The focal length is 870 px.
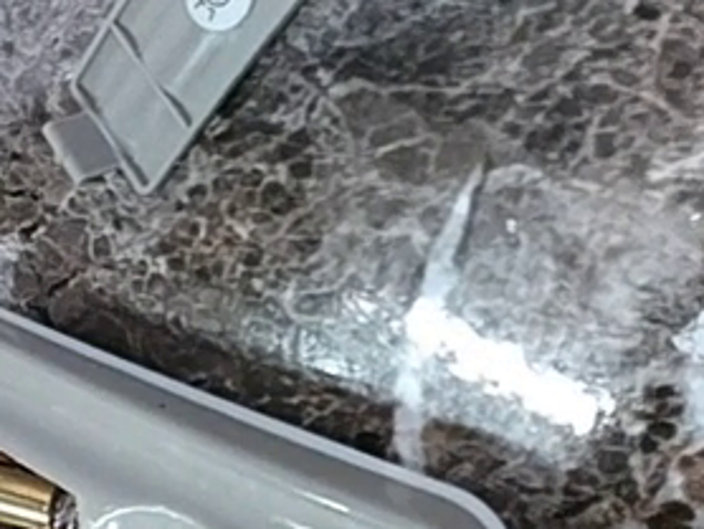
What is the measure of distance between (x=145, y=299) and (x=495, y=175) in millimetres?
60

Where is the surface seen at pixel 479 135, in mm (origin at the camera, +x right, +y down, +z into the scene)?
(14, -15, 96)

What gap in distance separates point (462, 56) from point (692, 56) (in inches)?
1.03

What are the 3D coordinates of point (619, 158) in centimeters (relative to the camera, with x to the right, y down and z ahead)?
(2.8, -1.1, 8.8)

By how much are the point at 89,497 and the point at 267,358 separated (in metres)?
0.032

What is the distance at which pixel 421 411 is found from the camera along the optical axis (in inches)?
4.22

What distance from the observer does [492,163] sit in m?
0.096

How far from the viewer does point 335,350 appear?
0.112m

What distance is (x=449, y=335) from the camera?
0.103m

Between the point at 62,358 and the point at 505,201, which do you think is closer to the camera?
the point at 505,201

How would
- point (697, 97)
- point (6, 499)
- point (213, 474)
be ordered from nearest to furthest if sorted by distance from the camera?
point (697, 97) < point (213, 474) < point (6, 499)

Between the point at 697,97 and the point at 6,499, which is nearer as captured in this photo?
the point at 697,97

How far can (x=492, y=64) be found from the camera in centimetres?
9.4

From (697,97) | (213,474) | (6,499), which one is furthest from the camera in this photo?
(6,499)

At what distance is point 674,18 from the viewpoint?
8.2cm

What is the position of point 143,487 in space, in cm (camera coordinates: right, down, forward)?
(-2.7, 2.9, 10.9)

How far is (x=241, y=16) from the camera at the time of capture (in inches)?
4.26

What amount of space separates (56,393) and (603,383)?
0.250 feet

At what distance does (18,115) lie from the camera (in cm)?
14.0

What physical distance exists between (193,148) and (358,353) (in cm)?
3.7

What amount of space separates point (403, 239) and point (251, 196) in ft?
0.076

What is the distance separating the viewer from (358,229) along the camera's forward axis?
0.351 ft

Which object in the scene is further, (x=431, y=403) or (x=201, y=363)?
(x=201, y=363)
